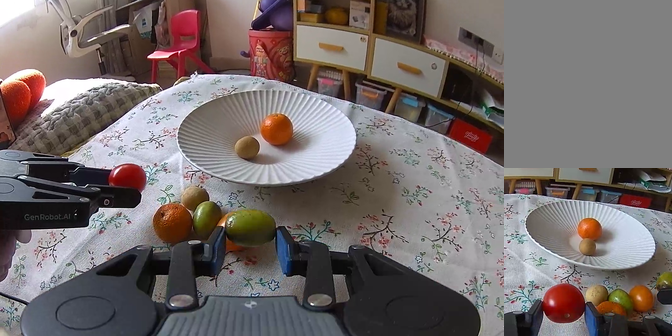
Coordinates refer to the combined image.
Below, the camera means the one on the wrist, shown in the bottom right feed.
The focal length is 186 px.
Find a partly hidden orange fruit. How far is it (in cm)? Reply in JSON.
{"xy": [641, 297], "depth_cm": 20.5}
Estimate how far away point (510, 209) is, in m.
0.382
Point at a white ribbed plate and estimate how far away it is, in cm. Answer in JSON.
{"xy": [544, 222], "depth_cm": 30.7}
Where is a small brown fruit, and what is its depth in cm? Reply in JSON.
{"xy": [587, 247], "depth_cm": 27.1}
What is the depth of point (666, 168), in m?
1.147
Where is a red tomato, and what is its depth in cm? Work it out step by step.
Location: (563, 302)
Endpoints: (543, 303), (585, 303)
Apparent size = 585 - 543 = 42 px
True size ≈ 3.4 cm
Depth = focal length * true size / apparent size = 186 * 3.4 / 42 = 15.1 cm
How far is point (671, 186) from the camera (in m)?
1.240
